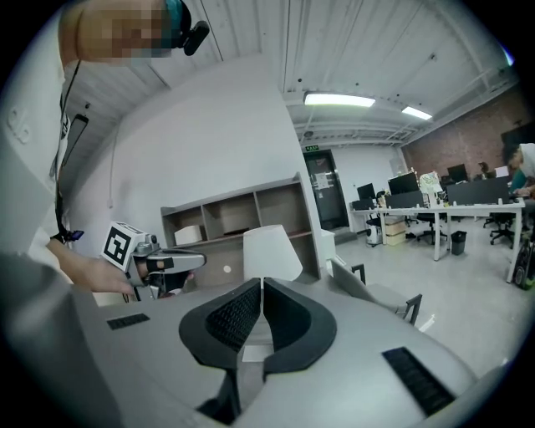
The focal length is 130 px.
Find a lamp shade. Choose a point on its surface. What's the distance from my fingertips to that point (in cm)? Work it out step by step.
Where the fingertips would meet: at (259, 272), depth ≈ 10.7 cm
Lamp shade: at (270, 254), depth ≈ 39.2 cm
Ahead = object depth - fingertip depth = 39.2 - 10.7 = 28.5 cm
Right of the fingertips ≈ 1.8 cm
Down from the fingertips ≈ 7.9 cm
Distance = sqrt(ahead^2 + right^2 + down^2) = sqrt(28.5^2 + 1.8^2 + 7.9^2) = 29.6 cm
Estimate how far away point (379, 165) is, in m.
3.246
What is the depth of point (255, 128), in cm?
80.3
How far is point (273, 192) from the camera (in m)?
0.785
